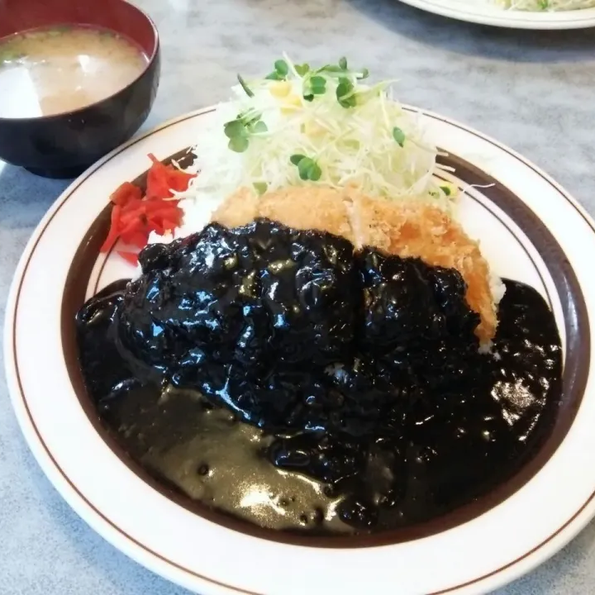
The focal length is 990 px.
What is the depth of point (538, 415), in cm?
39.9
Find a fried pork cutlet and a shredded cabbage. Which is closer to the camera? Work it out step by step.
Fried pork cutlet: at (377, 234), depth ≈ 40.6 cm
Shredded cabbage: at (317, 138), depth ≈ 46.8 cm
Depths: 40.6 < 46.8
Closer to the camera: fried pork cutlet
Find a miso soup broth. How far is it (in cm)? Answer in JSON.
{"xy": [45, 72], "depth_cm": 50.4}
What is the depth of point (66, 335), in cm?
42.0
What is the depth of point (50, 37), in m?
0.520
